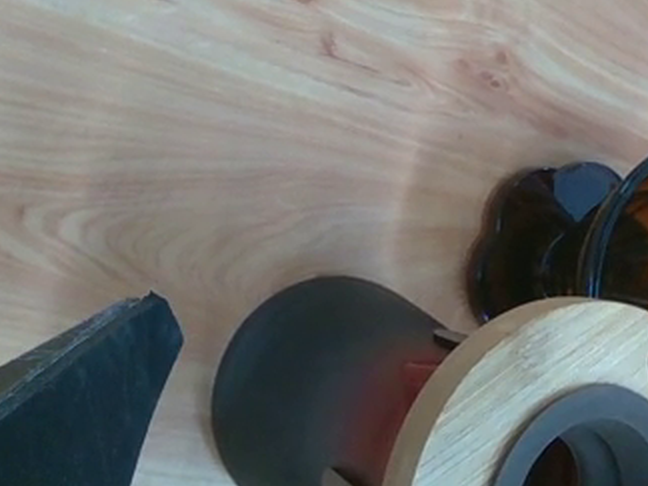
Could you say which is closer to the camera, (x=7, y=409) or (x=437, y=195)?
(x=7, y=409)

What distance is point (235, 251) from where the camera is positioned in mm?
311

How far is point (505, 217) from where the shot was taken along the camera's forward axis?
346 millimetres

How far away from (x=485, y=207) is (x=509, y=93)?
4.9 centimetres

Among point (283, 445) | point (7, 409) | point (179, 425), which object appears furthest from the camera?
point (179, 425)

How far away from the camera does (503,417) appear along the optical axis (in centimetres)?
18.6

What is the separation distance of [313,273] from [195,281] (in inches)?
1.74

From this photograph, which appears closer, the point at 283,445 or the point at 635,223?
the point at 283,445

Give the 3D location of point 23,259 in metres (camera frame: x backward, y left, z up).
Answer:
(-0.283, 0.094, -0.005)

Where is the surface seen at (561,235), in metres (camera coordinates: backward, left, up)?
(-0.344, -0.096, 0.003)

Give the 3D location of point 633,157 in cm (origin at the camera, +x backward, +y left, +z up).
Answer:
(-38.5, -14.2, 4.0)

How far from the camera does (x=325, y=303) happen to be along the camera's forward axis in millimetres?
304

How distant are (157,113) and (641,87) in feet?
0.726

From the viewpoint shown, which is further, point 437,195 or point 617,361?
point 437,195

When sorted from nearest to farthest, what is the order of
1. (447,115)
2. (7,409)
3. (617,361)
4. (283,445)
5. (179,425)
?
1. (7,409)
2. (617,361)
3. (283,445)
4. (179,425)
5. (447,115)

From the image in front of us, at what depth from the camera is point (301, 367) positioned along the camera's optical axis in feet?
0.909

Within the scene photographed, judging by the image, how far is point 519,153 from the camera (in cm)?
35.8

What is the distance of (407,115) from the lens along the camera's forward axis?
0.336 m

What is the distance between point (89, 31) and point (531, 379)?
18.5cm

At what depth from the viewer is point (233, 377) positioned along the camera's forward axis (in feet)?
0.991

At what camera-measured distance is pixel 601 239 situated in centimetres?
27.4

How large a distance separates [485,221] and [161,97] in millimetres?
139

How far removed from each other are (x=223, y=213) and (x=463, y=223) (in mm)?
100
